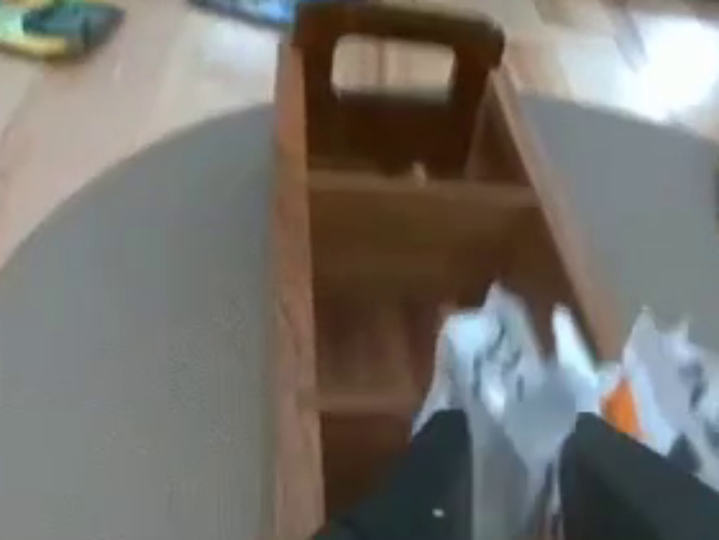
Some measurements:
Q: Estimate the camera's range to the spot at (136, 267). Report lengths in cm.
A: The depth is 25.8 cm.
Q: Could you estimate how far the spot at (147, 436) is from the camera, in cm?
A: Roughly 20.9 cm.
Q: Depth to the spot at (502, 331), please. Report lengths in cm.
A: The camera is 13.4 cm from the spot at (502, 331).
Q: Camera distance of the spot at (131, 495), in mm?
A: The depth is 196 mm.
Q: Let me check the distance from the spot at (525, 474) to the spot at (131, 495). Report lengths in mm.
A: Just about 114 mm.
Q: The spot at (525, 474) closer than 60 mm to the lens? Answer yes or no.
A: no
